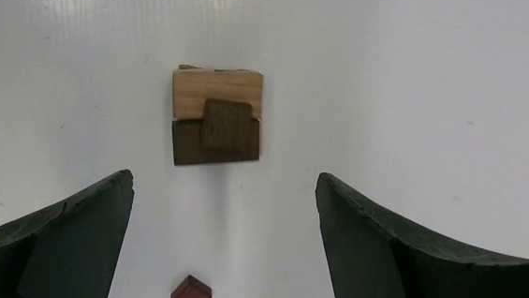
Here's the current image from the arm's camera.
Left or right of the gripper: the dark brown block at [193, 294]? Hmm, left.
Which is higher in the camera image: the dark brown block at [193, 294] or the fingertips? In the camera image, the fingertips appear higher than the dark brown block at [193, 294].
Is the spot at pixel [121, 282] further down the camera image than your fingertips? Yes.
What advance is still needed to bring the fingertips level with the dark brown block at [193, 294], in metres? 0.03 metres along the approach axis.
